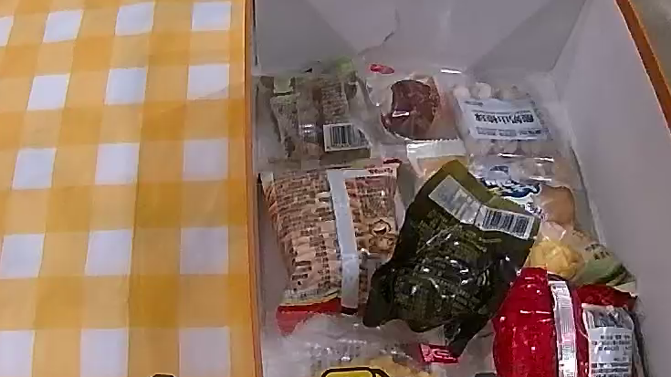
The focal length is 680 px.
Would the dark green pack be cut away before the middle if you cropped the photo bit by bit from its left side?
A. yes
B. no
B
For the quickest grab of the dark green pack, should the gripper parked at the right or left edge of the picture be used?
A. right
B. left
A
